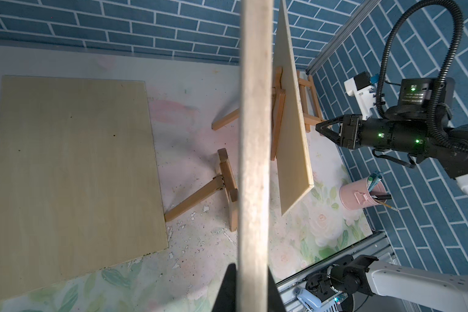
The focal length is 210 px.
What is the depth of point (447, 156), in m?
0.32
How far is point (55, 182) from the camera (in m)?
0.45
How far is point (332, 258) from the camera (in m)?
0.66
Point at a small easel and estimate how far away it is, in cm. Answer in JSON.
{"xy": [218, 182], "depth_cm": 37.8}
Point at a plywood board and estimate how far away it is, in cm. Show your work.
Pixel: (75, 215)
Opposite edges: (75, 276), (83, 79)
Apparent size = sqrt((83 - 75)**2 + (276 - 79)**2) = 197 px
True size ~ 44.1 cm
Depth = focal length * true size / apparent size = 210 * 44.1 / 197 = 47.0 cm
